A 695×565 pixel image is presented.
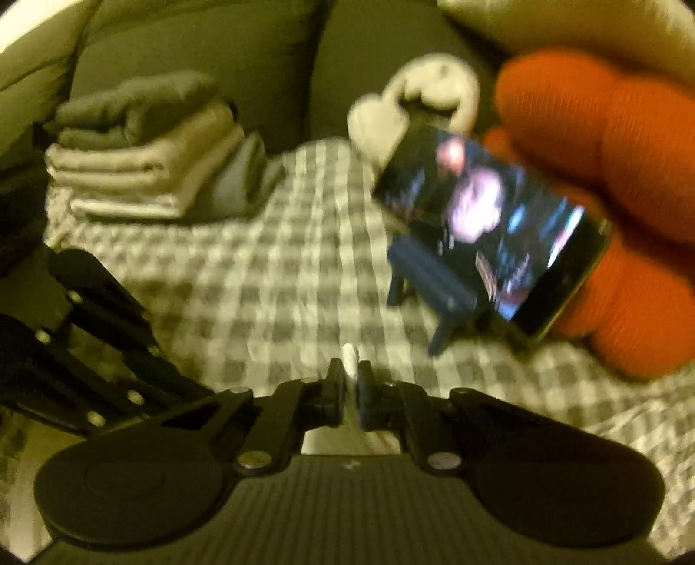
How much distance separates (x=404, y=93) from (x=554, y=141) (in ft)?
0.804

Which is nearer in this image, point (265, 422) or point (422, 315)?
point (265, 422)

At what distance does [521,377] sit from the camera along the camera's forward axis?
0.654ft

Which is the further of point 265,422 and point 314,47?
point 314,47

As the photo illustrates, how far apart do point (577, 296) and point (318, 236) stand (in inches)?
8.88

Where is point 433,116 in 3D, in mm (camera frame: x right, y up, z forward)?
(99, 200, 329)

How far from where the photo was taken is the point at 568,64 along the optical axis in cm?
16.0

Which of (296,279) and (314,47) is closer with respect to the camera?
(296,279)

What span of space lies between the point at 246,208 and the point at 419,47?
1.152 ft

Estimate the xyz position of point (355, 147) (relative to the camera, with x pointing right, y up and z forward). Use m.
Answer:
(0.010, 0.180, 0.385)

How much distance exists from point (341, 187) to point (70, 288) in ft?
0.881

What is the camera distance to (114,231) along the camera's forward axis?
0.964 feet

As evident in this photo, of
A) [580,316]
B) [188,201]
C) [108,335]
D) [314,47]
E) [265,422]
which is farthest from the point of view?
[314,47]

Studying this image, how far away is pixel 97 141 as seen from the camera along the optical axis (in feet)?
0.728

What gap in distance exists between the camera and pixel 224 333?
218 millimetres

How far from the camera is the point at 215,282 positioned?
0.252m

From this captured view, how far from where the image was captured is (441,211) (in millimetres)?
198

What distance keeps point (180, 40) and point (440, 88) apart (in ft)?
1.372

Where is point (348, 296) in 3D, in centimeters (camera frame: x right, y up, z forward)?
(0.0, -0.6, 24.9)

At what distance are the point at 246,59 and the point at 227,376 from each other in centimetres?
44.1

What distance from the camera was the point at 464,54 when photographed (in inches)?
14.21

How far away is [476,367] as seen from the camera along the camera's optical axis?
0.671ft

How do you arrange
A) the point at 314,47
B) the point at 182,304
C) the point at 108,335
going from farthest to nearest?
the point at 314,47
the point at 182,304
the point at 108,335
